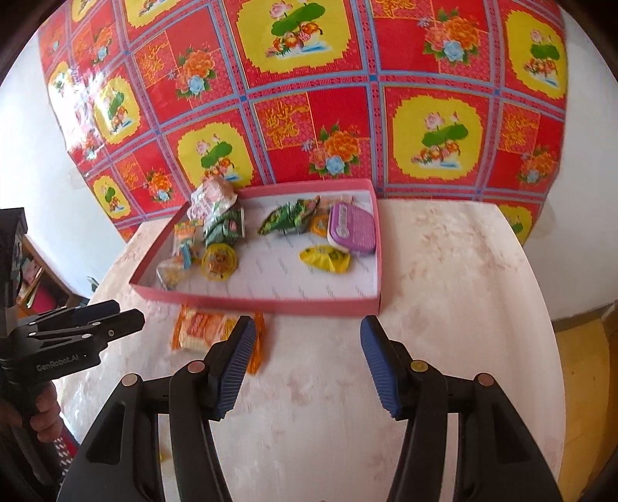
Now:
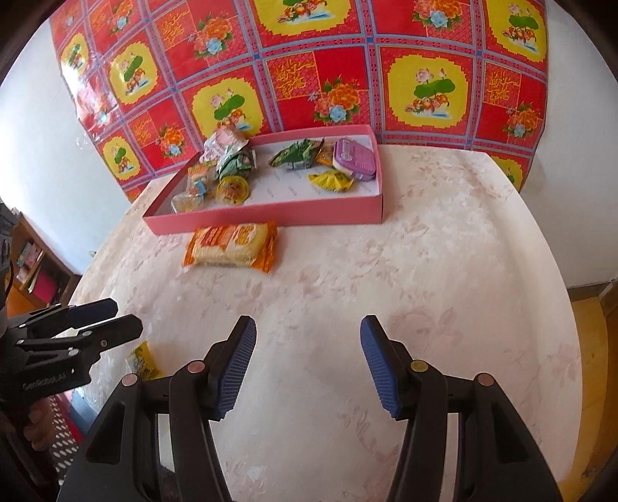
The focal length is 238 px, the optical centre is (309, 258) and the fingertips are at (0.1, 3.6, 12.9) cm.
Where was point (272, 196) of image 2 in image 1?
[261, 271]
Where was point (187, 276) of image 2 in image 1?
[176, 358]
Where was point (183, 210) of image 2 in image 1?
[169, 280]
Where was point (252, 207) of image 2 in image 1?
[236, 300]
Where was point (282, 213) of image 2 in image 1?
[271, 307]
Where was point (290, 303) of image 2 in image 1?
[278, 407]
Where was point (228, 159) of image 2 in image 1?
[213, 222]
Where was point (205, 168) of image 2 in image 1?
[191, 229]
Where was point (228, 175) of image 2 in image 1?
[214, 242]
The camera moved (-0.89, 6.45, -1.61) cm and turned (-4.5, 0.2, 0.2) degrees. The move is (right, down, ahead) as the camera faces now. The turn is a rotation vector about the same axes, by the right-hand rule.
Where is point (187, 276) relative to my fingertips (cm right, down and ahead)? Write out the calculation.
In image 1: (176, 358)
Lens distortion: too large to triangulate
Depth by eye ≈ 20.9 cm
Right of the camera ≈ -11.9 cm
Down from the camera ≈ 1.7 cm
From the fingertips = (right, down, depth) − fingertips = (-11.9, 1.7, 20.9) − (0.1, 3.6, 12.9) = (-12.0, -1.9, 8.0) cm
Between the fingers? no
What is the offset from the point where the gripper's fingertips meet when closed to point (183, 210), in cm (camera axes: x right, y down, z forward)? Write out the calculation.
In image 1: (169, 280)
Lens distortion: too large to triangulate
Depth by eye ≈ 25.5 cm
Right of the camera ≈ -15.3 cm
Down from the camera ≈ -5.8 cm
From the fingertips = (right, down, depth) − fingertips = (-15.3, -5.8, 25.5) − (0.1, 3.6, 12.9) = (-15.4, -9.4, 12.6) cm
Between the fingers? no
